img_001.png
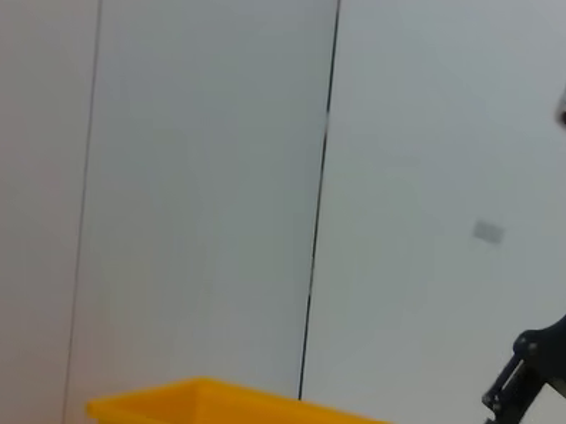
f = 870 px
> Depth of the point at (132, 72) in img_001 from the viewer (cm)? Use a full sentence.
Looking through the camera, the point at (132, 72) in img_001 is about 70 cm away.
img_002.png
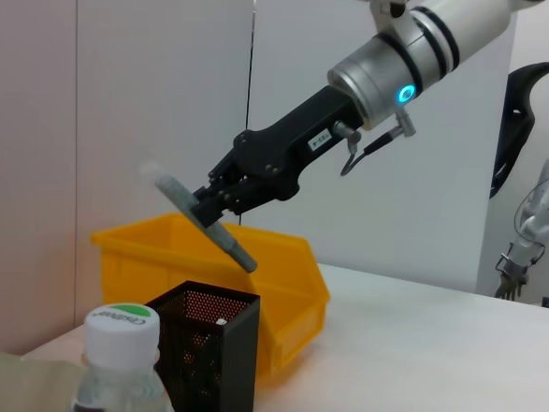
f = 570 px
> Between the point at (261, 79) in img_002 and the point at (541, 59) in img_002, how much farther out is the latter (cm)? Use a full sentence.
The point at (541, 59) in img_002 sits deeper in the scene than the point at (261, 79) in img_002, by 141 cm.
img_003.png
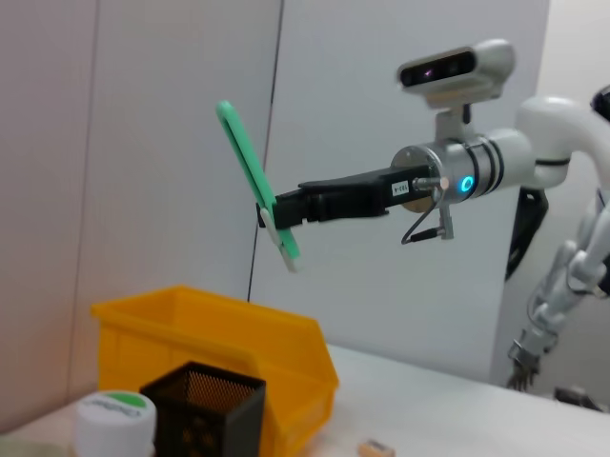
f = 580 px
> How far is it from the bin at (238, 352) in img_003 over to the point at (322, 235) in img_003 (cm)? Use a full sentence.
Measured in 3D, the distance from the bin at (238, 352) in img_003 to the point at (322, 235) in img_003 is 47 cm.
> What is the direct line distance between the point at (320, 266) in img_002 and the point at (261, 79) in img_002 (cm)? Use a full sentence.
Taking depth into account, the point at (320, 266) in img_002 and the point at (261, 79) in img_002 are 33 cm apart.
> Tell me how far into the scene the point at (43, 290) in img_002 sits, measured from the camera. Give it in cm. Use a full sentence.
Relative to the camera, the point at (43, 290) in img_002 sits at a depth of 59 cm.
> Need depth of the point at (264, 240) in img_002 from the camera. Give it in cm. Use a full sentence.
The depth at the point at (264, 240) in img_002 is 64 cm.
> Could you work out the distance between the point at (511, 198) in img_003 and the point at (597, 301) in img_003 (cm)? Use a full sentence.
Measured in 3D, the distance from the point at (511, 198) in img_003 to the point at (597, 301) in img_003 is 176 cm.
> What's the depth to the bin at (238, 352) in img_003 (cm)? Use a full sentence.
In camera coordinates, the bin at (238, 352) in img_003 has a depth of 50 cm.
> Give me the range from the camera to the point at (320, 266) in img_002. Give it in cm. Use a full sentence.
In camera coordinates, the point at (320, 266) in img_002 has a depth of 94 cm.
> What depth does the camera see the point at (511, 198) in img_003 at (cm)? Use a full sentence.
In camera coordinates, the point at (511, 198) in img_003 has a depth of 86 cm.
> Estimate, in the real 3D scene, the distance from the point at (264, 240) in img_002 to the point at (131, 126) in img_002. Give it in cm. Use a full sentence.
The distance from the point at (264, 240) in img_002 to the point at (131, 126) in img_002 is 21 cm.
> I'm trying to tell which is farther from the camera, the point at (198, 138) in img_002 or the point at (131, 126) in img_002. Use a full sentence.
Given the point at (198, 138) in img_002 and the point at (131, 126) in img_002, the farther one from the lens is the point at (198, 138) in img_002.
